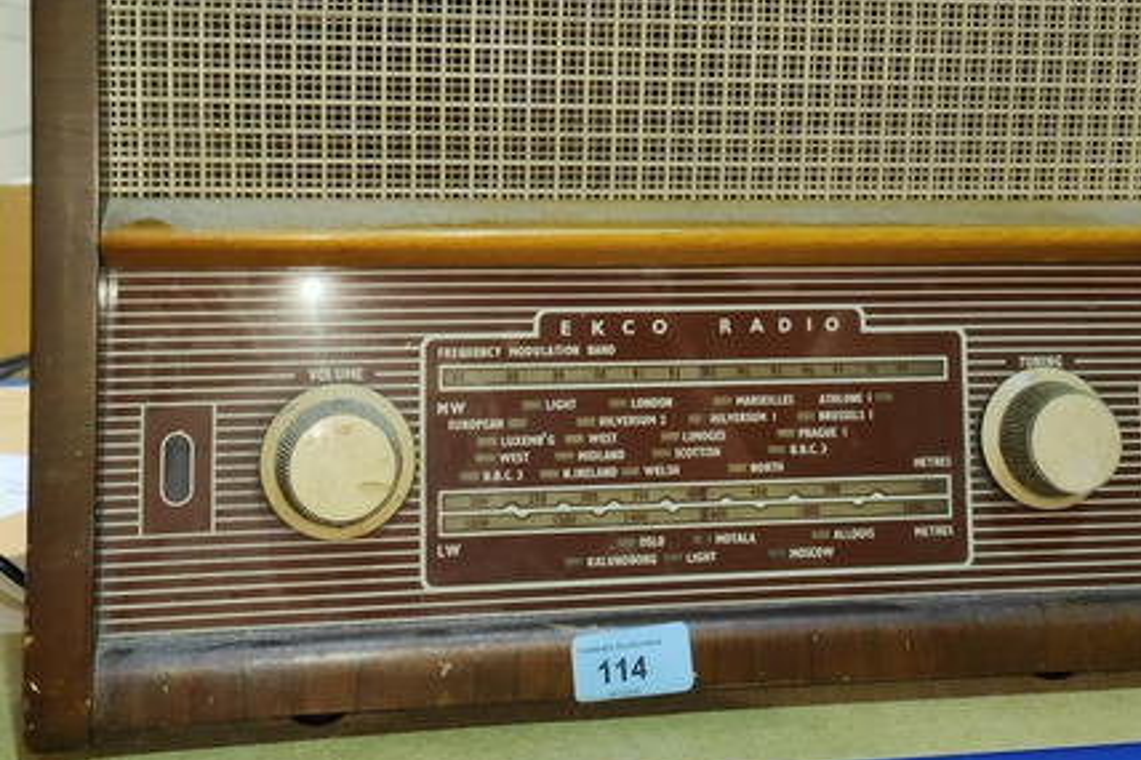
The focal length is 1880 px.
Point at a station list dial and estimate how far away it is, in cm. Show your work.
Location: (691, 446)
Opposite edges: (425, 457), (963, 441)
Size in the image = sqrt((963 - 425)^2 + (457 - 441)^2) = 538 px
Physical size: about 20.8 cm
Depth = focal length * physical size / size in the image = 1880 * 20.8 / 538 = 72.7 cm
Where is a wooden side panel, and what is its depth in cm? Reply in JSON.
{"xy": [65, 153], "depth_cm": 68.6}
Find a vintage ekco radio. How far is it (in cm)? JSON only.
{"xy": [654, 150], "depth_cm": 73.5}
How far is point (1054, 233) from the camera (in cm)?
74.8
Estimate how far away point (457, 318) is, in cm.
71.7
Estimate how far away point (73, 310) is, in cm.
68.4
